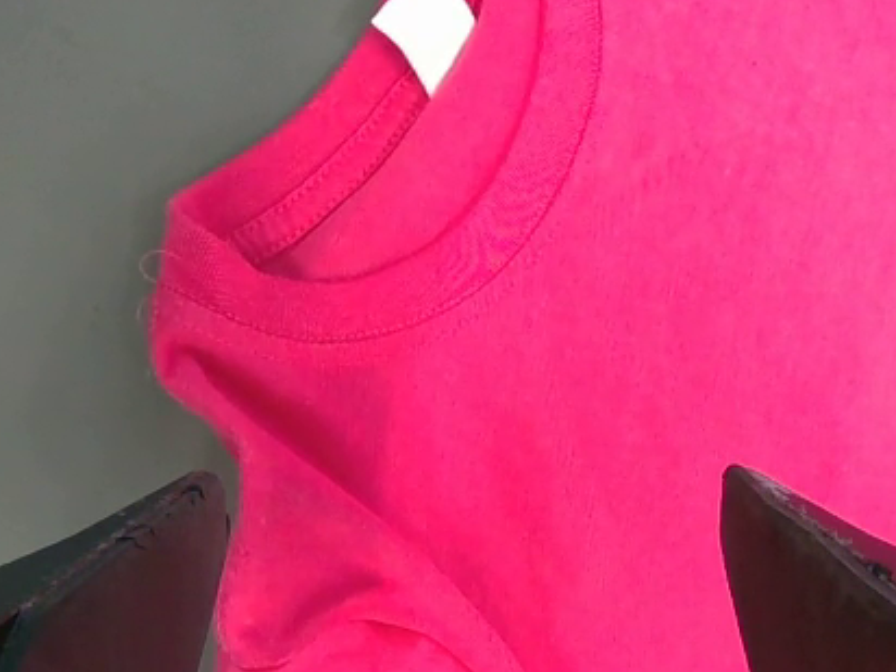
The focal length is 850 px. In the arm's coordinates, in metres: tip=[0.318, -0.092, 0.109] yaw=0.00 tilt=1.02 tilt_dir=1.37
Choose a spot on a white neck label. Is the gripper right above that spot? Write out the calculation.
White neck label: pixel (425, 16)
Where the gripper would land: (373, 486)
Error right in the image ≈ 0.011 m
Error up in the image ≈ 0.132 m
Image right, in the arm's axes = (cos(yaw), sin(yaw)) = (cos(0.00), sin(0.00)) = (1.000, 0.000)
Image up, in the arm's axes = (-sin(yaw), cos(yaw)) = (0.000, 1.000)
Move = error right × image right + error up × image up = 0.011 × (1.000, 0.000) + 0.132 × (0.000, 1.000) = (0.011, 0.132) m
Target = tip + move = (0.318, -0.092) + (0.011, 0.132) = (0.329, 0.040) m
Distance to move = √(0.011² + 0.132²) = 0.132 m
Lined up (within 0.02 m)? 0.132 ≥ 0.02, so no
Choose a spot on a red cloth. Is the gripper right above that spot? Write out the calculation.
Red cloth: pixel (768, 183)
Where the gripper would land: (373, 486)
Error right in the image ≈ 0.129 m
Error up in the image ≈ 0.098 m
Image right, in the arm's axes = (cos(yaw), sin(yaw)) = (cos(0.00), sin(0.00)) = (1.000, 0.000)
Image up, in the arm's axes = (-sin(yaw), cos(yaw)) = (0.000, 1.000)
Move = error right × image right + error up × image up = 0.129 × (1.000, 0.000) + 0.098 × (0.000, 1.000) = (0.129, 0.098) m
Target = tip + move = (0.318, -0.092) + (0.129, 0.098) = (0.447, 0.006) m
Distance to move = √(0.129² + 0.098²) = 0.162 m
Lined up (within 0.02 m)? 0.162 ≥ 0.02, so no
